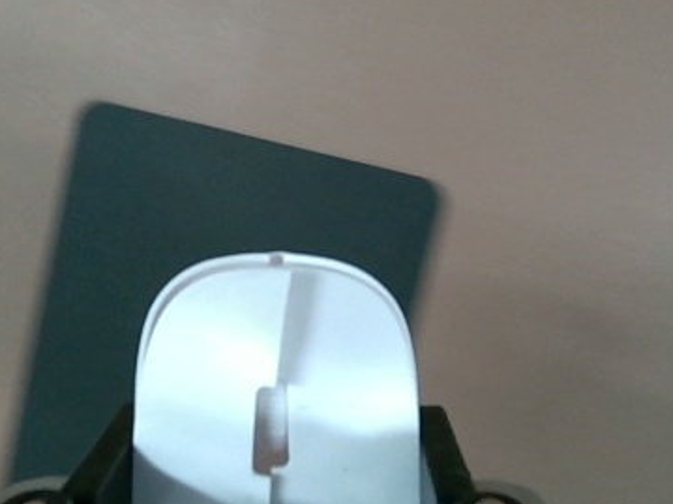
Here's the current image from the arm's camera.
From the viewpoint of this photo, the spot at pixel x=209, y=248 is 0.311 m away.
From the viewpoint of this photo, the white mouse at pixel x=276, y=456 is 0.131 m away.
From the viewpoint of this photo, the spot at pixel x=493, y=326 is 0.304 m away.
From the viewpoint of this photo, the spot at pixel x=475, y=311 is 0.304 m away.
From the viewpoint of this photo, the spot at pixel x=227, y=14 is 0.299 m away.
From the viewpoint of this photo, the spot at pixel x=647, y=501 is 0.306 m away.
